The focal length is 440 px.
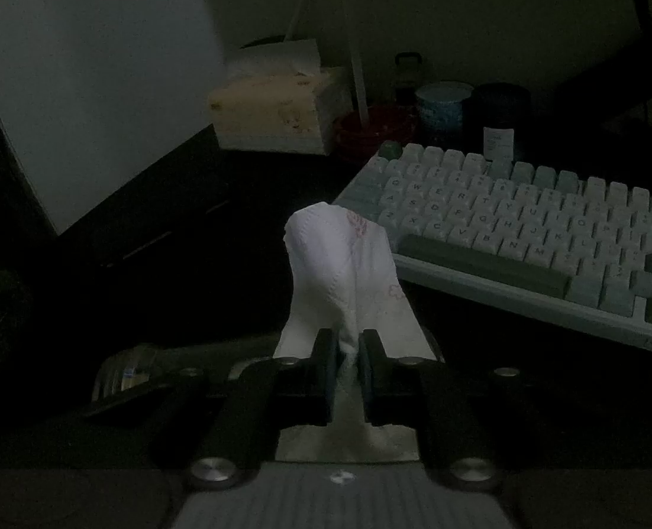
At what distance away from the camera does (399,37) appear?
19.41 inches

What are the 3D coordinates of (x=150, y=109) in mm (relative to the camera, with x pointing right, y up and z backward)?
(-386, 333, -856)

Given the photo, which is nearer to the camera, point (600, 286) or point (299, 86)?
point (600, 286)

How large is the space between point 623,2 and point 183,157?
1.831 ft

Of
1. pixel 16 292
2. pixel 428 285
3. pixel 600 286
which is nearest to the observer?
pixel 600 286

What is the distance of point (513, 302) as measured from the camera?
0.845ft

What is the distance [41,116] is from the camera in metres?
0.89

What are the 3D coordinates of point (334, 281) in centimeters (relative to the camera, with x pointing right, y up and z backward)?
(0.3, -0.6, -15.9)

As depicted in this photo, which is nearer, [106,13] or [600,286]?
[600,286]

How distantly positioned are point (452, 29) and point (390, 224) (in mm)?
293

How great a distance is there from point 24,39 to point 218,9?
0.59m

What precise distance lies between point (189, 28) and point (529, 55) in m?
0.57

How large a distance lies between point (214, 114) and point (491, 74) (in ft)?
1.11

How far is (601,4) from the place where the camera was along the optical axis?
324 mm

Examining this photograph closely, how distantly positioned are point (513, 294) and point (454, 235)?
0.209ft

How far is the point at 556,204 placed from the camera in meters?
0.29

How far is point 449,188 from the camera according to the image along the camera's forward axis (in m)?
0.33

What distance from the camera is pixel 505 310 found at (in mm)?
264

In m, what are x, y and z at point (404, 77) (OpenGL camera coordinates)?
(0.099, 0.235, -0.510)

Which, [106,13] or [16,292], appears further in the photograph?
[106,13]

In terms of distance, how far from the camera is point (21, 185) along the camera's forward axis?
99.1cm

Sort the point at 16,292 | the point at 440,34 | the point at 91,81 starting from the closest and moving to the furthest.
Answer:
the point at 16,292 → the point at 440,34 → the point at 91,81

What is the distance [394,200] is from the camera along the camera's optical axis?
1.111 ft
